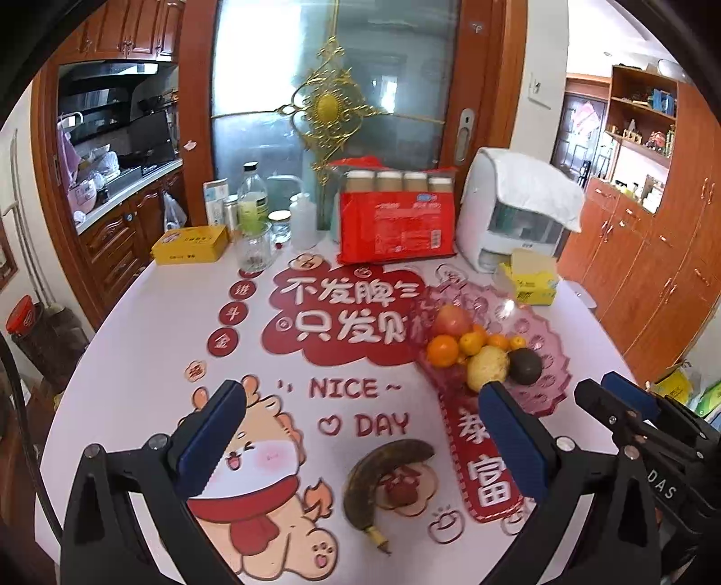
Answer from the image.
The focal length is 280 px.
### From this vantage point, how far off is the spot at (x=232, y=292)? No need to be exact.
approx. 20 in

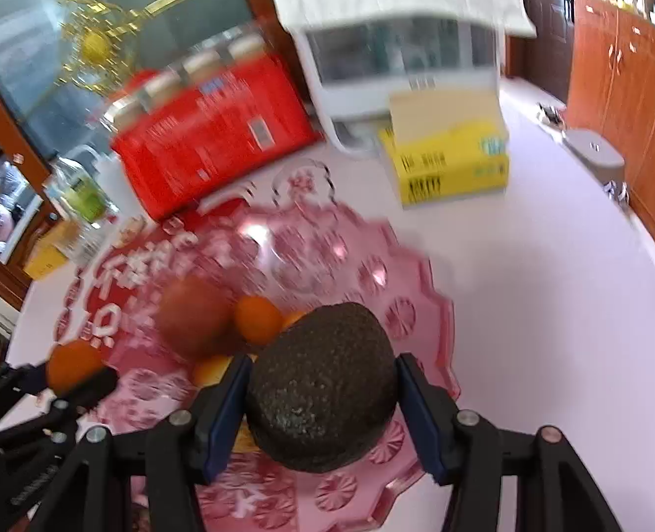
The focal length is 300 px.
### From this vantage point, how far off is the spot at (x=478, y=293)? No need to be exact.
approx. 10 in

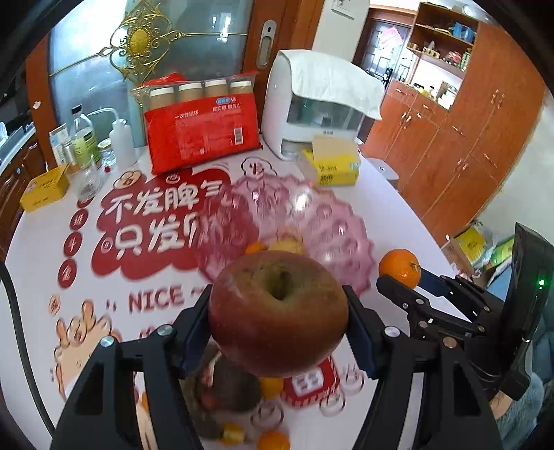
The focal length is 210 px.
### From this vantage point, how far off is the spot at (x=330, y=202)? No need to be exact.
approx. 15 in

